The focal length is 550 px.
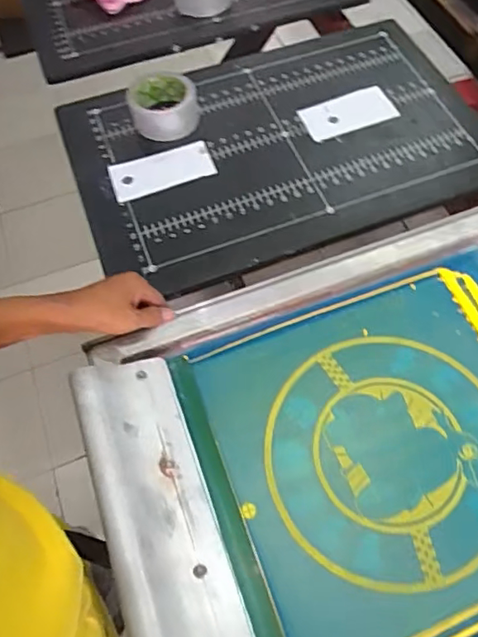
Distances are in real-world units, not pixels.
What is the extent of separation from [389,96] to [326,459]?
60.9 centimetres

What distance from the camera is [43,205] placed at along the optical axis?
2094 millimetres

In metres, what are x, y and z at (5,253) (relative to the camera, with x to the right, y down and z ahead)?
(-0.836, -0.239, 2.085)

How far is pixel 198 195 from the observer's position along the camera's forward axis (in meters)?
0.790

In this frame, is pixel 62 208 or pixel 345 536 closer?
pixel 345 536

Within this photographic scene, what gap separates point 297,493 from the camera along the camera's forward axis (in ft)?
1.866

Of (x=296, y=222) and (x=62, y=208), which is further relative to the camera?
(x=62, y=208)

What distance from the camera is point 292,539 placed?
54.9cm

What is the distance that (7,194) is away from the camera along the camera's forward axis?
2118 millimetres

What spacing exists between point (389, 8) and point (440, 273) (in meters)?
0.628

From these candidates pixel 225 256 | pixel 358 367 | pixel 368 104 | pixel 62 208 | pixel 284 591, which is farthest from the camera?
pixel 62 208

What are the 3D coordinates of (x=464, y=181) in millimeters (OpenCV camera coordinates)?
(324, -197, 760)

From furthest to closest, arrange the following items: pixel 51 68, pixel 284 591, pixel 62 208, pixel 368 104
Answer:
pixel 62 208 → pixel 51 68 → pixel 368 104 → pixel 284 591

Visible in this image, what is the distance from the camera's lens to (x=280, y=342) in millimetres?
653

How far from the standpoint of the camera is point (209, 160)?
83.2 centimetres

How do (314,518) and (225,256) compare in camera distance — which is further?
(225,256)

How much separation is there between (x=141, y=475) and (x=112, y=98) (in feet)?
2.095

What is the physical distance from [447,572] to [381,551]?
0.212 ft

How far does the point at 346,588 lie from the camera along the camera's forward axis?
0.524m

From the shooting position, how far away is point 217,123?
0.867 meters

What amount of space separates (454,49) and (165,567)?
0.922 m

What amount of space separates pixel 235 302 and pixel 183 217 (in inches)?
6.98

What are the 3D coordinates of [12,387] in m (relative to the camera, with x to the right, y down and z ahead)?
(-0.637, 0.193, 1.649)
